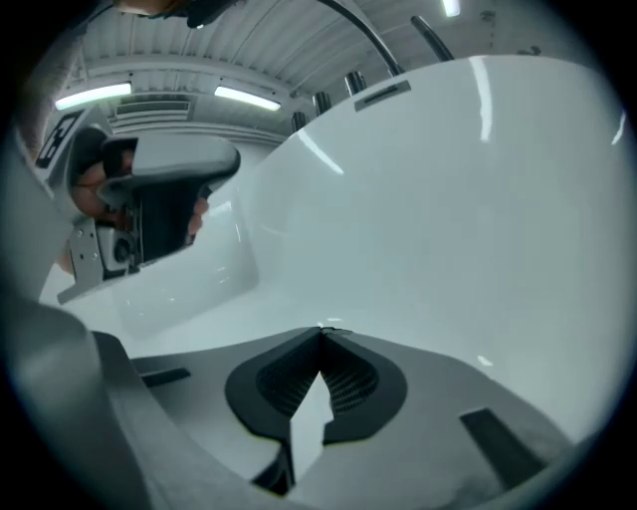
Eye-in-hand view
farther from camera (point (357, 274) vs point (438, 268)) - Point (357, 274).
point (421, 225) ↔ point (438, 268) distance - 7.4 centimeters.
deeper of point (421, 225) and point (271, 125) - Point (271, 125).
